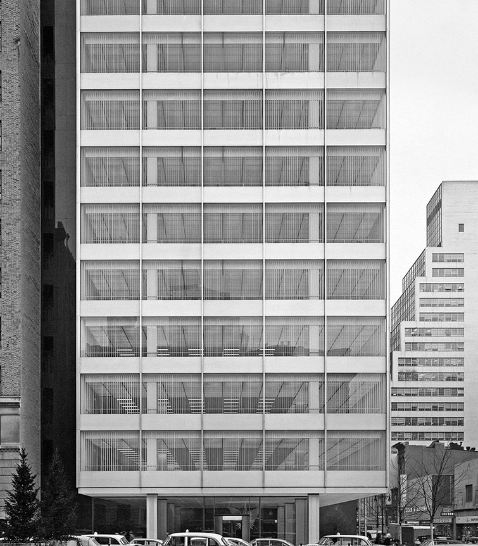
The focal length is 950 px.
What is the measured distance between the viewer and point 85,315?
205 feet

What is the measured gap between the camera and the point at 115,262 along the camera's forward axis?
62.8 m

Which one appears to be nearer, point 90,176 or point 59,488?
point 59,488

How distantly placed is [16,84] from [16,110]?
5.52ft

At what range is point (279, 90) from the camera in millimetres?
63511

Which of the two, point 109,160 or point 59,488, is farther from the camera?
point 109,160

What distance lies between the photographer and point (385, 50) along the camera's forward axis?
63895 mm

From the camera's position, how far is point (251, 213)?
63.1 meters

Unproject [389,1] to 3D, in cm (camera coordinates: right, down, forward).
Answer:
(1023, -1851, 6458)

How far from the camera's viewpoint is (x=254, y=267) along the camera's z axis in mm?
62916

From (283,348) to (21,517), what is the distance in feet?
89.0

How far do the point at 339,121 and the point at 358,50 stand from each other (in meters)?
5.12

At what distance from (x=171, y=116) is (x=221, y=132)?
3549 mm

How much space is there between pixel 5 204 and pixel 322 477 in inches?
1050

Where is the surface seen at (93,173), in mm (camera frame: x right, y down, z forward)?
(-9674, -6647, 63094)

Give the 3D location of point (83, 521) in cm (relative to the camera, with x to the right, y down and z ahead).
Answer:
(-1029, 1639, 6315)

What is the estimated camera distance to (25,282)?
61183 mm

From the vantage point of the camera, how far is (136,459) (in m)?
60.8

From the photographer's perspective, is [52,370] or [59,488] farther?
[52,370]

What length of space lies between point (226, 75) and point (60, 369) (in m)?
22.7

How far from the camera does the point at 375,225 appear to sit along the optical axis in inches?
2494
